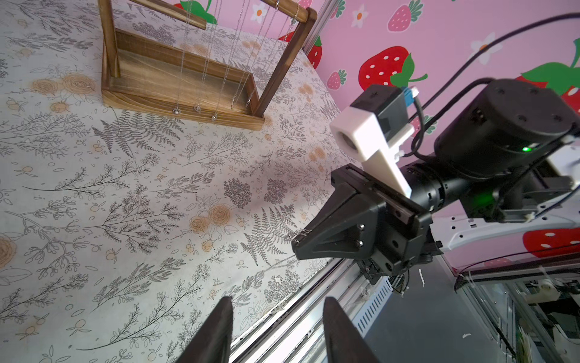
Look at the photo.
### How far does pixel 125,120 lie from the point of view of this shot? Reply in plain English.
The camera's distance to pixel 125,120 comes out to 356 mm.

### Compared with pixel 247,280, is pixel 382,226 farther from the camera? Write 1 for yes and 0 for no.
0

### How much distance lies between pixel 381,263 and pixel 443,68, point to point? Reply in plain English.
From pixel 381,263 to pixel 443,68 it is 670 mm.

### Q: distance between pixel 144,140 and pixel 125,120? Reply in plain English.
Measured in 3D, the distance from pixel 144,140 to pixel 125,120 is 47 mm.

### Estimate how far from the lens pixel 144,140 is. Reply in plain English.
The estimated depth of pixel 144,140 from the camera is 357 mm.

